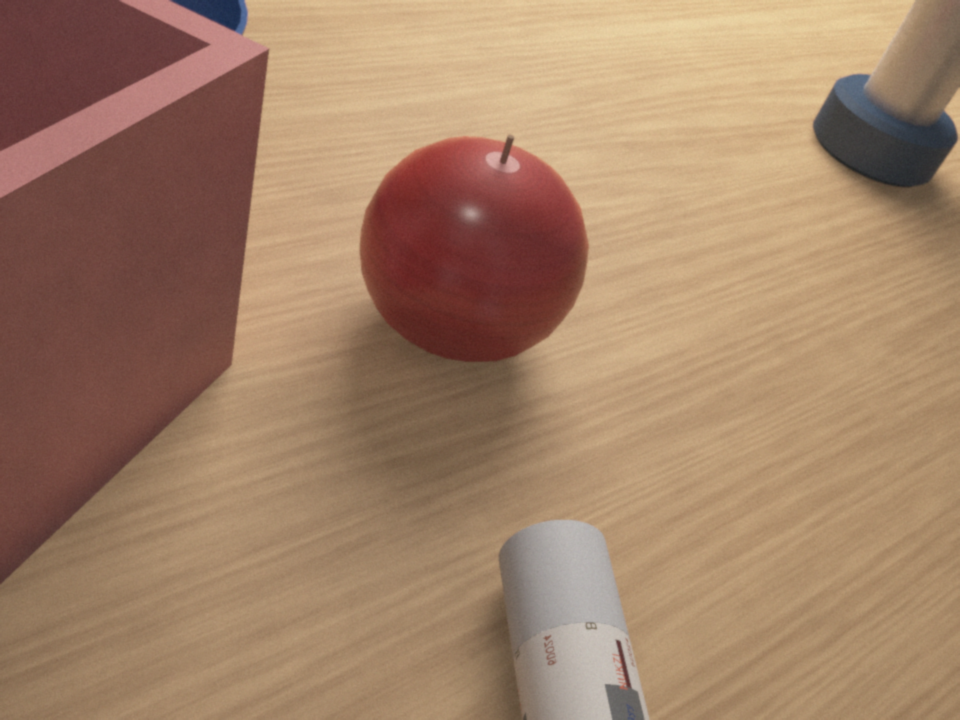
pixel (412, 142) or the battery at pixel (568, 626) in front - The battery at pixel (568, 626)
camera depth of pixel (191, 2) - 18.3 inches
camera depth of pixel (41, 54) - 10.6 inches
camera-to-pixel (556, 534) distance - 10.7 inches
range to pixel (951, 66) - 21.1 inches
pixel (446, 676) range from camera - 10.5 inches
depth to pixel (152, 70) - 10.1 inches
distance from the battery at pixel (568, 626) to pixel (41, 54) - 8.6 inches
